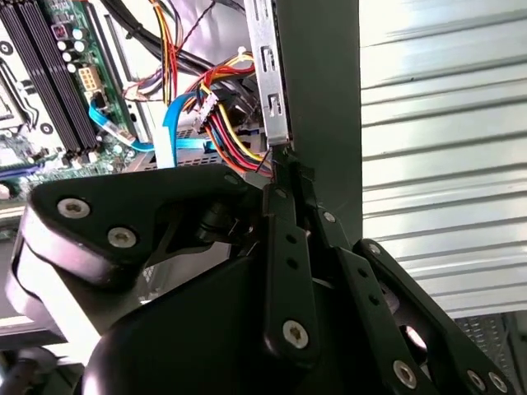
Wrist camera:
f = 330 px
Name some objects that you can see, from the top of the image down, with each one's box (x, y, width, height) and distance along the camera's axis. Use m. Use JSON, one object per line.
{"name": "silver metal bracket", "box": [245, 0, 44, 146], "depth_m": 0.145}
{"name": "green motherboard", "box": [0, 0, 137, 211], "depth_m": 0.287}

